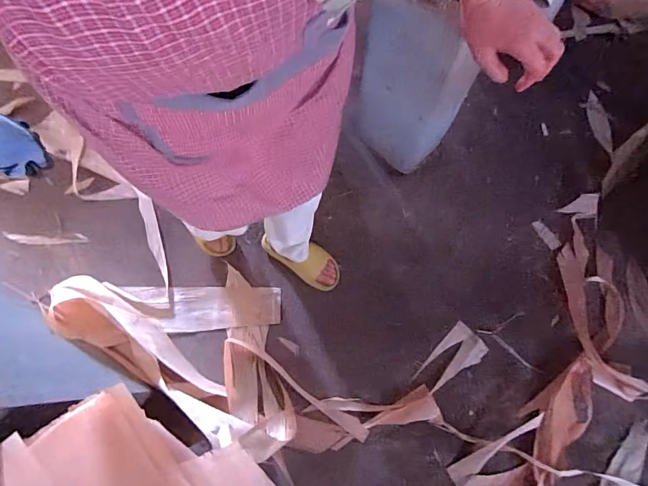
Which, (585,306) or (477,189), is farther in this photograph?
(477,189)

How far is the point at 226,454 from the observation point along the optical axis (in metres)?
0.630

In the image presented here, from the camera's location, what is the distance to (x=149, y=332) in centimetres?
109.9

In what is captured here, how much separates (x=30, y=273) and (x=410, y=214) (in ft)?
3.853

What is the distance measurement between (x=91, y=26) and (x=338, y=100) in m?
0.458

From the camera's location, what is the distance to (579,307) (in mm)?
1186

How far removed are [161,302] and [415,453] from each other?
83.5cm

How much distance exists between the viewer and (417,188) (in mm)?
1302

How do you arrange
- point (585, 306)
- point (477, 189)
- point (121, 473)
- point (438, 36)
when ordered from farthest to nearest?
point (477, 189), point (585, 306), point (438, 36), point (121, 473)

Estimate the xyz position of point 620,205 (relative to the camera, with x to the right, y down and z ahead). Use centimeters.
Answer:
(119.3, -15.0, 158.1)

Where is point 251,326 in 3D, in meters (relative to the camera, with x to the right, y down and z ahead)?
(-0.211, 0.244, 1.145)

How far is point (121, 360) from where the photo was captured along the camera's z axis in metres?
1.067

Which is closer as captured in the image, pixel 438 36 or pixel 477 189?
pixel 438 36

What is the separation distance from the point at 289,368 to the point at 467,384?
50.5 cm

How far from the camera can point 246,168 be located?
2.050 feet

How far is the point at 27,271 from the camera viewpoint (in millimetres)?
1164

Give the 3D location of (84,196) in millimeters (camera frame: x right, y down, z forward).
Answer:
(-769, -150, 1261)

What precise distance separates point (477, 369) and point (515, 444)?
207 mm

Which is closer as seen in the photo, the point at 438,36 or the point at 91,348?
the point at 438,36

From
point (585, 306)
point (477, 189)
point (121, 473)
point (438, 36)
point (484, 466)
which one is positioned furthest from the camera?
point (477, 189)

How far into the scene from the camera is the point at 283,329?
44.99 inches

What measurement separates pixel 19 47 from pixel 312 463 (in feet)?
3.604

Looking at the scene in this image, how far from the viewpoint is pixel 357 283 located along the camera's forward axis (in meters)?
1.221
